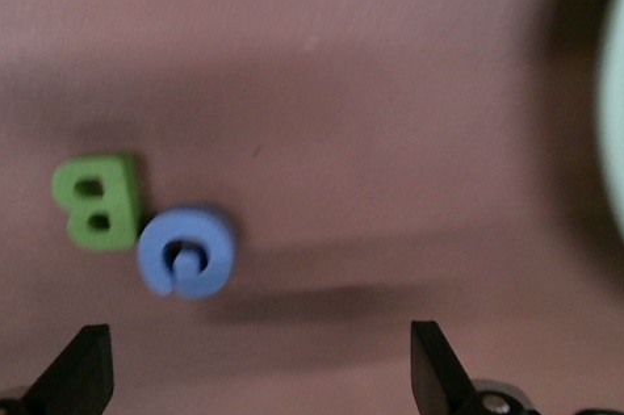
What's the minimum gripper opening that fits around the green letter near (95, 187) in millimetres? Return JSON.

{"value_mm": 25}

